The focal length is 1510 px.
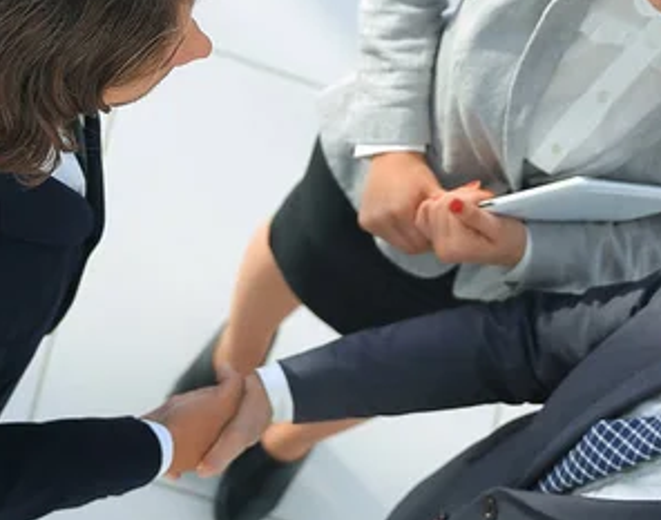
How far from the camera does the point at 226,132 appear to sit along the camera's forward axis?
2879 millimetres

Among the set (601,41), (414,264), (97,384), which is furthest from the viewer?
(97,384)

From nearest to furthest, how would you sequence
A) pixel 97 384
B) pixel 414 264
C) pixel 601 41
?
pixel 601 41, pixel 414 264, pixel 97 384

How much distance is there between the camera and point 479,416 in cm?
282

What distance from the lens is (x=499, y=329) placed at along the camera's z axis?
1.94m

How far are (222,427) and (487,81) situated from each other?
0.62 m

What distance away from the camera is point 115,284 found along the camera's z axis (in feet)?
9.07

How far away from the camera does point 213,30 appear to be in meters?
2.93

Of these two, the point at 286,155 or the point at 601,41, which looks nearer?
the point at 601,41

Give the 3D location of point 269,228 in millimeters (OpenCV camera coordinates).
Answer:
(-96, -49, 2348)

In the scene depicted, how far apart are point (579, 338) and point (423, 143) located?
330 millimetres

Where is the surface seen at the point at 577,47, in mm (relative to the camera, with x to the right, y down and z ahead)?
(291, -250, 1778)

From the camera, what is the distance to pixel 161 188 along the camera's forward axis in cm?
282

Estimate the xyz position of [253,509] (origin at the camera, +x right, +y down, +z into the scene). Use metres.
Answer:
(-0.13, 0.43, 2.64)

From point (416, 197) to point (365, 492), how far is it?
0.95 metres

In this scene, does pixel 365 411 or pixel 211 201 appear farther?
pixel 211 201

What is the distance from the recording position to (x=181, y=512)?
268 cm

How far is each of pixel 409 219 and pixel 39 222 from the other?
23.6 inches

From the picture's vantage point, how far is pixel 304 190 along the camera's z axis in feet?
7.32

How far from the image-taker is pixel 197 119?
9.41 ft

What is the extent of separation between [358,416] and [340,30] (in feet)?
3.71

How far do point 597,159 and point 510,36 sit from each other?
19 cm
